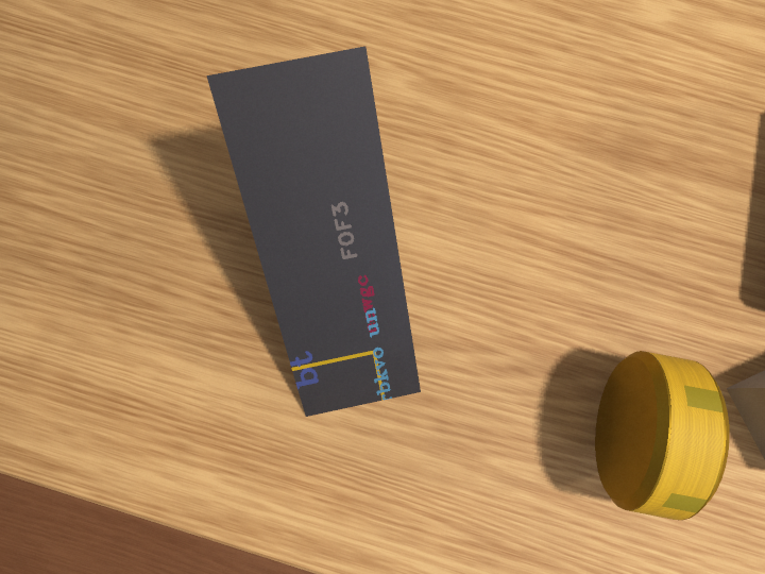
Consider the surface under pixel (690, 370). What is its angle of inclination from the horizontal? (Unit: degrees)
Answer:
54
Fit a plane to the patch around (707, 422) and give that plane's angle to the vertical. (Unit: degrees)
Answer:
80
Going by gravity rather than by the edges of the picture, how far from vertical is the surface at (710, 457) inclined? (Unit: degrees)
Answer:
80
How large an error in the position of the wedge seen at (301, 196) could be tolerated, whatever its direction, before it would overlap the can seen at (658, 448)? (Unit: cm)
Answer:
11
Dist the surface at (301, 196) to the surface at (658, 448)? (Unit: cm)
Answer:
21
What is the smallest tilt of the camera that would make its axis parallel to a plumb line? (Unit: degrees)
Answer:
10
